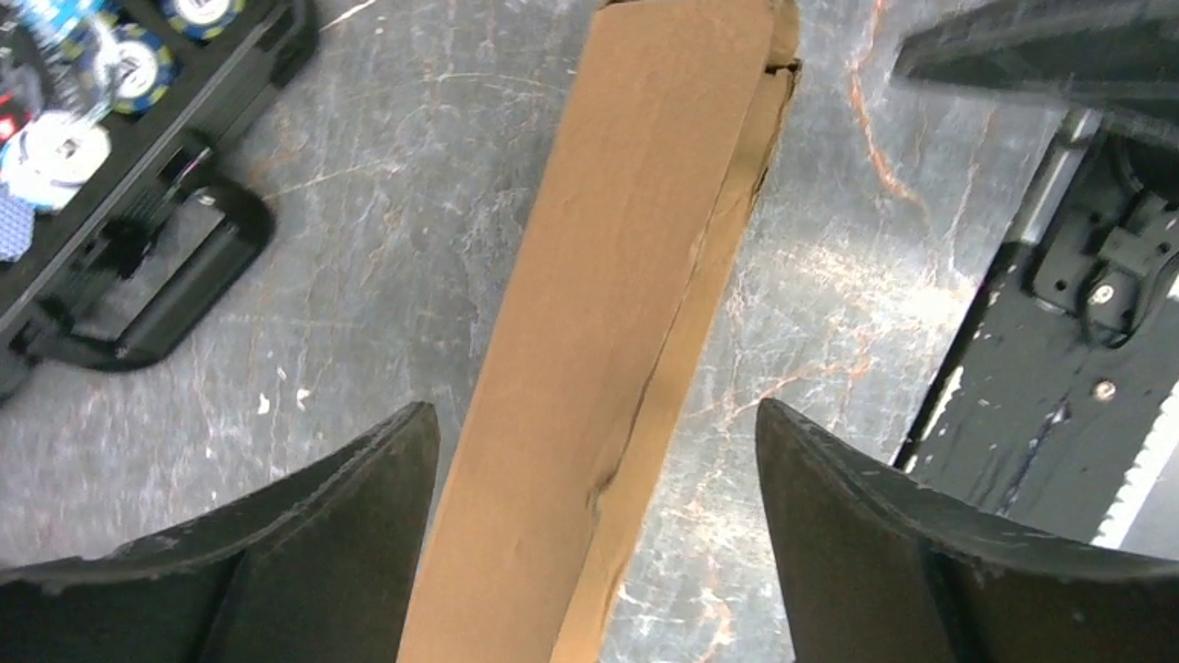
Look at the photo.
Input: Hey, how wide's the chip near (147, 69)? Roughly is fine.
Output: roughly 3 cm
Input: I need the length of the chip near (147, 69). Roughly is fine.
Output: roughly 4 cm
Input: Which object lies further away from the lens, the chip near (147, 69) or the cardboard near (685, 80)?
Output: the chip
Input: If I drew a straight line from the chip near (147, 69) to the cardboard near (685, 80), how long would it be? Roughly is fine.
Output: roughly 30 cm
